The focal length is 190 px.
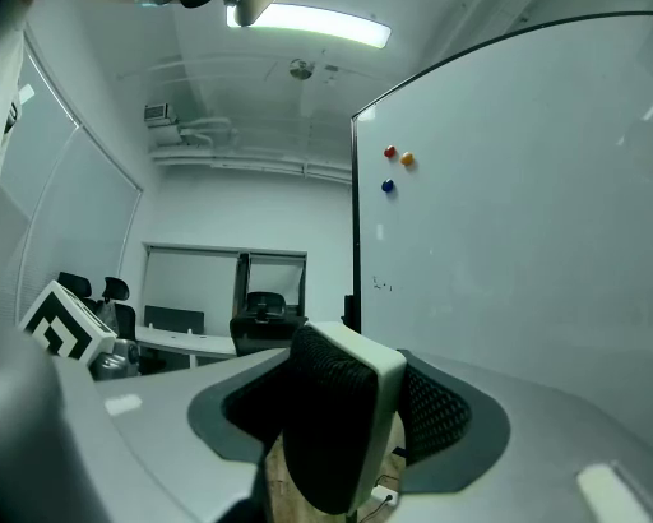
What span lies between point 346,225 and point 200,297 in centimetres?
197.7

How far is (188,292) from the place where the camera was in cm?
204.3

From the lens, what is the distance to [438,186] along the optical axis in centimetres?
30.5

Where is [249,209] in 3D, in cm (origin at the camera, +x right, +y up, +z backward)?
(-95.6, 63.1, -229.3)

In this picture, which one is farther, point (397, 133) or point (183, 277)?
point (183, 277)

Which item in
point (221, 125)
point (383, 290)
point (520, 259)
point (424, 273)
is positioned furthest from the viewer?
point (221, 125)

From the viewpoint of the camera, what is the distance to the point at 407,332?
31.0 cm

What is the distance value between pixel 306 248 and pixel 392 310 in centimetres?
203.6

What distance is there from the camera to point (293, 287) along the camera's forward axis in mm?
2400

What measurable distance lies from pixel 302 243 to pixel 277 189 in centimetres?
78.6

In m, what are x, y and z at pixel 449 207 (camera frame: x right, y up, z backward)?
(0.208, 0.094, -0.284)

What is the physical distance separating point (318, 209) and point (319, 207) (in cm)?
4.0

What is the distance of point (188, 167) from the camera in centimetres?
225.4

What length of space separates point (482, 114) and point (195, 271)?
2657 mm

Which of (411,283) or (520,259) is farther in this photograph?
(411,283)

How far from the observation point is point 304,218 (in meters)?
2.391

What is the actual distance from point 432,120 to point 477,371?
487mm

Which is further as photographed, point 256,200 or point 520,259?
point 256,200

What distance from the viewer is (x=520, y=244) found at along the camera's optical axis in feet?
0.632

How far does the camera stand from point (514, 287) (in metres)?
0.193

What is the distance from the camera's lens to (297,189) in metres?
2.442

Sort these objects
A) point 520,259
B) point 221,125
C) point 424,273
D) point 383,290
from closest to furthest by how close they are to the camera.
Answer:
1. point 520,259
2. point 424,273
3. point 383,290
4. point 221,125

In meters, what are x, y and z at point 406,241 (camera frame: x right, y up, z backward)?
(0.150, 0.038, -0.344)
